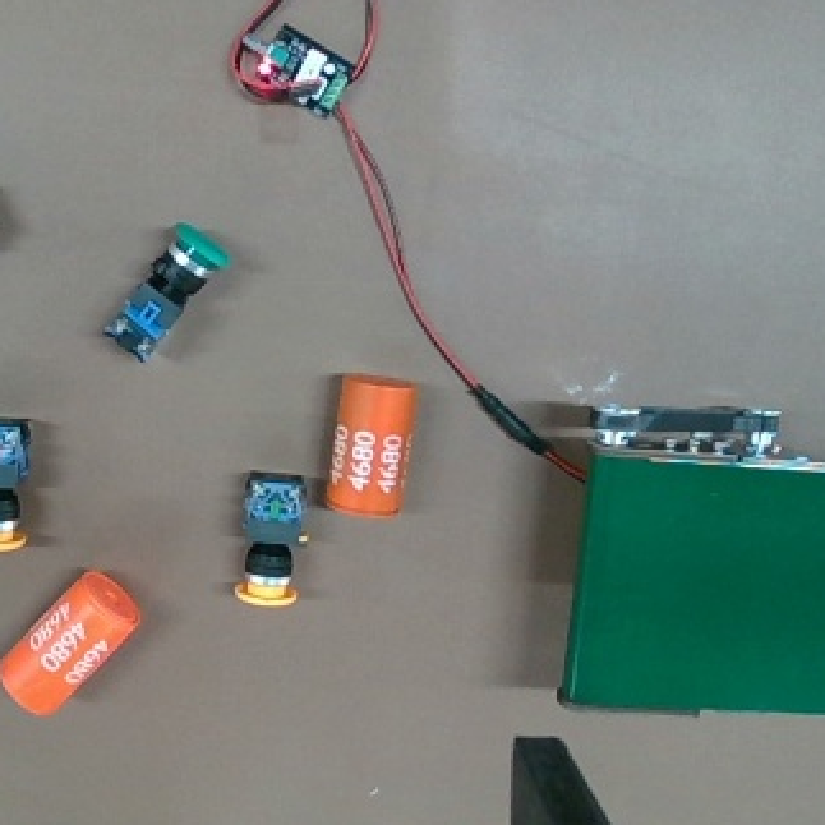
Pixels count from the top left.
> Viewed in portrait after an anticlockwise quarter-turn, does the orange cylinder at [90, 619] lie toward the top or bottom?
bottom
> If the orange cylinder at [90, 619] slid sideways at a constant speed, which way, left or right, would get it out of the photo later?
right
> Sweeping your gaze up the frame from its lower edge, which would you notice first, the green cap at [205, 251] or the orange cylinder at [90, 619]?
the orange cylinder
